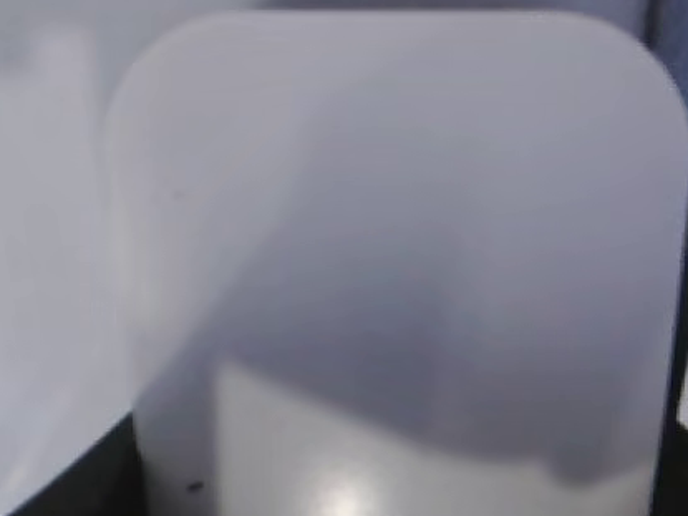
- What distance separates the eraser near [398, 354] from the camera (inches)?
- 3.8 inches
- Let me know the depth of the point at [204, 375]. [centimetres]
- 9.8 centimetres
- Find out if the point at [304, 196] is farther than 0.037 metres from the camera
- yes
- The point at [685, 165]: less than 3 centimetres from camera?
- no
